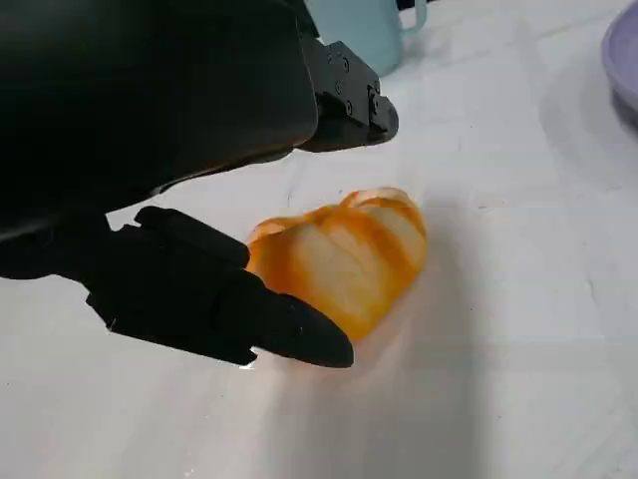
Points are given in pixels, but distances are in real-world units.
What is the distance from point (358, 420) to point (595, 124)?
0.674 ft

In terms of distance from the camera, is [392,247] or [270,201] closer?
[392,247]

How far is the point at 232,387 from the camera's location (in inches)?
8.50

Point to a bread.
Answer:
(344,259)

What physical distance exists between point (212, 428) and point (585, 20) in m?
0.379

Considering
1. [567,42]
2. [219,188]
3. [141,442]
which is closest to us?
[141,442]

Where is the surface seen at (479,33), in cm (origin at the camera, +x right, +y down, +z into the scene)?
(14.0, -18.8, 35.0)

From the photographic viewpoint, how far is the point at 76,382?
11.02 inches

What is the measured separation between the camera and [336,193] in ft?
0.933

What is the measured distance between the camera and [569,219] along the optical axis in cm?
19.0

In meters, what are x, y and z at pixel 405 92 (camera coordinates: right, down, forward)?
(0.070, -0.130, 0.341)

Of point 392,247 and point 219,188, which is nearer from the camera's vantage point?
point 392,247

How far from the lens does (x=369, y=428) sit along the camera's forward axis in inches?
6.64

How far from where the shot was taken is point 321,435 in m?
0.176

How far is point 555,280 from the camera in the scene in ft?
0.573

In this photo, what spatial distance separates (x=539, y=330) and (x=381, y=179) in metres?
0.146

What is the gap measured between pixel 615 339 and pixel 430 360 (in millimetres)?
72

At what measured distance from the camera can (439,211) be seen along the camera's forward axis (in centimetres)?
23.2
